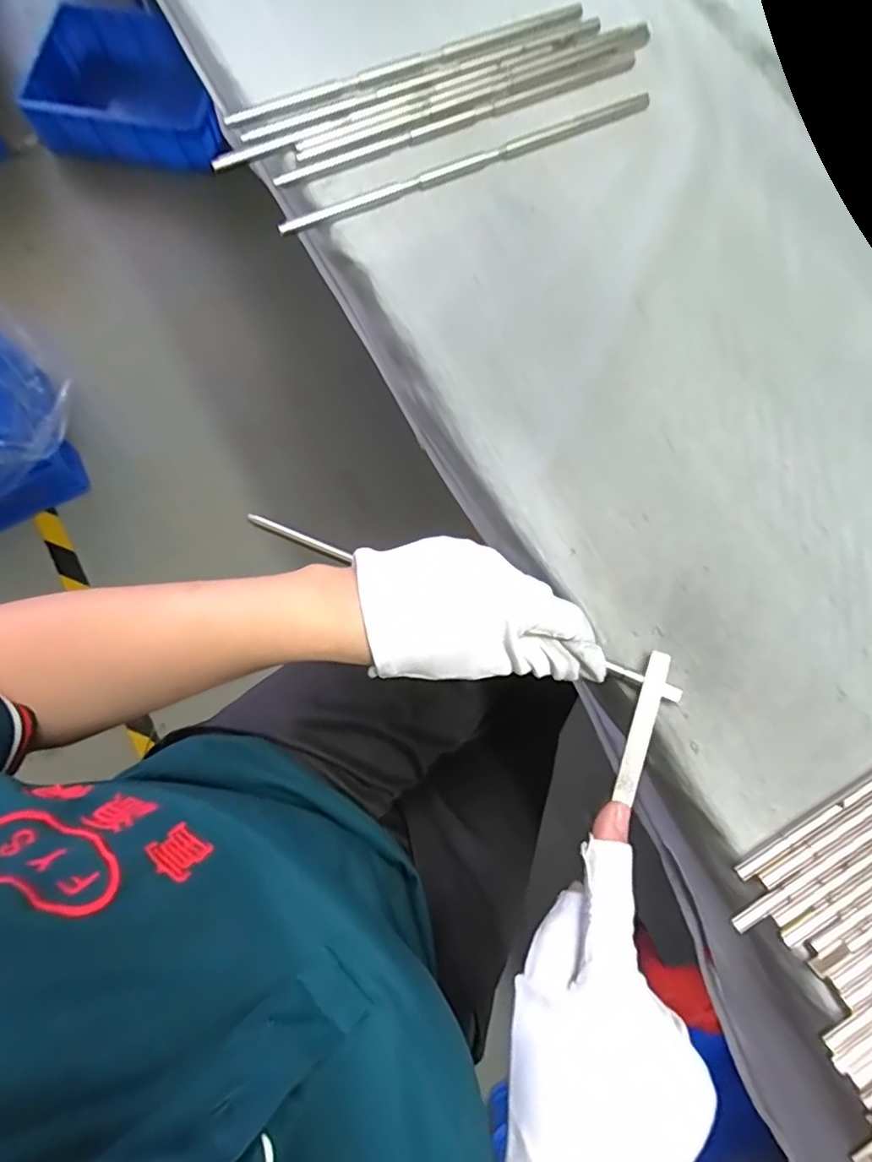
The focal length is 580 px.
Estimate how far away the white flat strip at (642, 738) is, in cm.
28.1
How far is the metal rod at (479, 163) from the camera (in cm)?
37.8
